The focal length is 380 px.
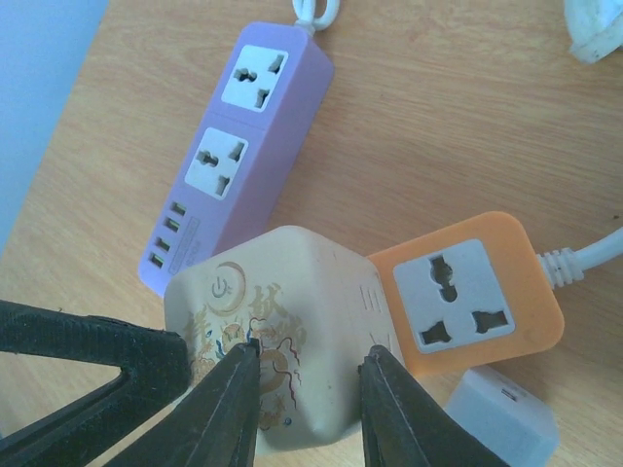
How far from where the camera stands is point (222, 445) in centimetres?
6.3

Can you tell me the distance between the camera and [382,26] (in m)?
0.204

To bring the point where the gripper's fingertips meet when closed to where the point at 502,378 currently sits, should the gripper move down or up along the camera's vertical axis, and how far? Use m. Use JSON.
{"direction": "down", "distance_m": 0.021}

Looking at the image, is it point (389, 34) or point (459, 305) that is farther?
point (389, 34)

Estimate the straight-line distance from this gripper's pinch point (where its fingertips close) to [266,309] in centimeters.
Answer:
1.8

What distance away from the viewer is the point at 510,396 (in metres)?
0.121

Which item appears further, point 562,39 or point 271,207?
point 271,207

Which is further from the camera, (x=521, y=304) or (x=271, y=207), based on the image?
(x=271, y=207)

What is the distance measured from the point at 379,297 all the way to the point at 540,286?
0.052 m

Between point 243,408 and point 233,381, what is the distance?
0.40 inches

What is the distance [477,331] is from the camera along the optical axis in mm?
129

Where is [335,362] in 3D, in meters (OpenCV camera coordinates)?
(0.006, 0.031, 0.090)

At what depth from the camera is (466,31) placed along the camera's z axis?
18.1cm

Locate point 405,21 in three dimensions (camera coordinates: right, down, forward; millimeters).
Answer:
(51, -109, 198)

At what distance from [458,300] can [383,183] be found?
74mm

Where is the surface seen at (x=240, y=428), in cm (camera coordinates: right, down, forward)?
(-1.4, 4.1, 7.9)

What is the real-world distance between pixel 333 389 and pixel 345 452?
108mm

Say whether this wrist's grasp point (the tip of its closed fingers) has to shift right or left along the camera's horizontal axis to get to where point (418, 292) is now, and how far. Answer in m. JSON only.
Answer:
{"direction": "right", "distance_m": 0.040}

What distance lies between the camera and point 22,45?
36.0cm

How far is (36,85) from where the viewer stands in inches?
14.93

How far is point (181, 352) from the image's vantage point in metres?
0.107

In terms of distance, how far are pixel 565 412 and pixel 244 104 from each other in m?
0.194

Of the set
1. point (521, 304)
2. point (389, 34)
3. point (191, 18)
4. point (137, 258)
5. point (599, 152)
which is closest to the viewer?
point (521, 304)

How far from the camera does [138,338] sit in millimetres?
99

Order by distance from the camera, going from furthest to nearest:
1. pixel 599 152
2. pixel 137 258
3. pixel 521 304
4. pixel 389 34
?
1. pixel 137 258
2. pixel 389 34
3. pixel 599 152
4. pixel 521 304

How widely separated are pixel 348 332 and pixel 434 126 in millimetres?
122

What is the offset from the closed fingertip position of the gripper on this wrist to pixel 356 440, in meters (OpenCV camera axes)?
(0.021, 0.061, 0.076)
